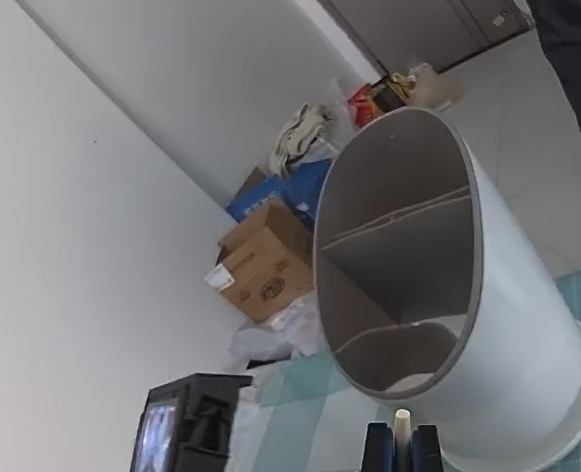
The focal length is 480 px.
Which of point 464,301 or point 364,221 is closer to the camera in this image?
point 464,301

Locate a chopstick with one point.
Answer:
(402, 417)

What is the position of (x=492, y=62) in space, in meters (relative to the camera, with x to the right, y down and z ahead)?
(0.890, -0.850, 1.987)

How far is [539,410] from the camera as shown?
0.19 metres

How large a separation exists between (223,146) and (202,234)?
1.269ft

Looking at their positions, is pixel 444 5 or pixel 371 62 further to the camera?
pixel 371 62

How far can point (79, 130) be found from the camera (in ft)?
4.19

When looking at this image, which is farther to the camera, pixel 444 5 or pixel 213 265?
pixel 444 5

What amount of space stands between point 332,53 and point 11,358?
2.09 meters

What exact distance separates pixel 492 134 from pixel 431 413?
1.48 m

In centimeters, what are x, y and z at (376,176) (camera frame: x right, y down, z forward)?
(4.5, -3.2, 25.2)

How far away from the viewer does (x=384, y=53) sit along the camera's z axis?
8.140 ft

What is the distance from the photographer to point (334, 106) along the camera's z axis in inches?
66.89

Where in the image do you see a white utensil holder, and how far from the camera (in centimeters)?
[512,305], 17.4 centimeters

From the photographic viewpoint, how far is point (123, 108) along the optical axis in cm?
143.6

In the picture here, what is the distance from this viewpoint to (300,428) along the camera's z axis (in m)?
0.40

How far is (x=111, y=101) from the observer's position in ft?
4.54

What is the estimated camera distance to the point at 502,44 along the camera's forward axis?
210.3 cm

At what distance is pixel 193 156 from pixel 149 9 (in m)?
0.66
